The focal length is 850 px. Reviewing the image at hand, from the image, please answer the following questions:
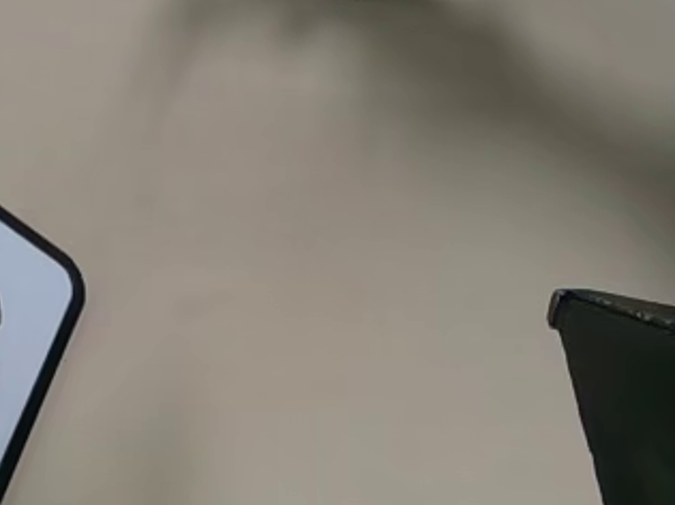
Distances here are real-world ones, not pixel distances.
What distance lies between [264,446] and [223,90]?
17.8 centimetres

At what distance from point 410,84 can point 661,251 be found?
12.5cm

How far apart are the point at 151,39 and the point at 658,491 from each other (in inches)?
13.53

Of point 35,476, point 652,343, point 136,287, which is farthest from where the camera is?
point 136,287

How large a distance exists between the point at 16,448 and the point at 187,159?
0.140 meters

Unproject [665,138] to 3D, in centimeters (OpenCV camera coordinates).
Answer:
(13.5, -4.8, 37.3)

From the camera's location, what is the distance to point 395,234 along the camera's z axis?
1.007ft

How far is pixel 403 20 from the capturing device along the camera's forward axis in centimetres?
41.8

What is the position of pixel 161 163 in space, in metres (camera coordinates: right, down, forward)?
(-0.067, -0.034, 0.316)

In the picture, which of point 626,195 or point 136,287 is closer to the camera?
point 136,287

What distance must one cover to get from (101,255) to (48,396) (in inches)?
2.35

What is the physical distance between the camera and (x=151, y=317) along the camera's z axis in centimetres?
25.7

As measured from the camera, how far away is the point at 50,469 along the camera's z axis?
0.701 feet

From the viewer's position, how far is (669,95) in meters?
0.395

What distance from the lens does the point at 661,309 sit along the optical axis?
94mm

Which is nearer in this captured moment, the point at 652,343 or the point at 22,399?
the point at 652,343

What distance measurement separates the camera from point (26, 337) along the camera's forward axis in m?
0.228

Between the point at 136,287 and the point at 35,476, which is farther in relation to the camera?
the point at 136,287

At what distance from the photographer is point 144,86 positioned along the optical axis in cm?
35.5

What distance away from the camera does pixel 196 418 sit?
0.235 meters

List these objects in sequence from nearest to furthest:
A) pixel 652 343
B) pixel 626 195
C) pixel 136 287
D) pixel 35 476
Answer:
pixel 652 343, pixel 35 476, pixel 136 287, pixel 626 195

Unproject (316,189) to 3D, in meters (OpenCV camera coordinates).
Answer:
(-0.009, -0.023, 0.318)

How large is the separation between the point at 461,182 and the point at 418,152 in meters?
0.022
